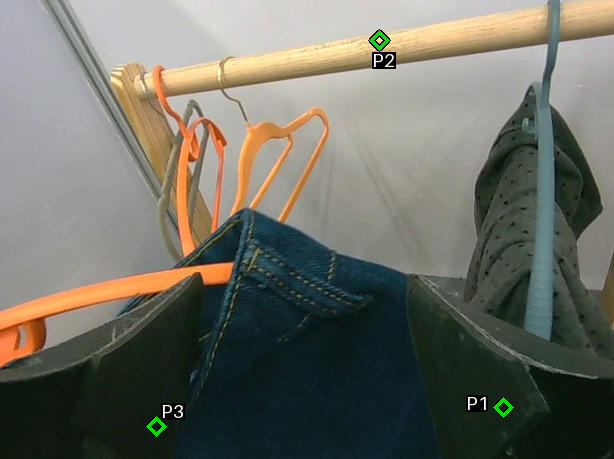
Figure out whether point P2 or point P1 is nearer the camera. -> point P1
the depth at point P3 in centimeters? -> 10.1
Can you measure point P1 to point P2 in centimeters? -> 33.7
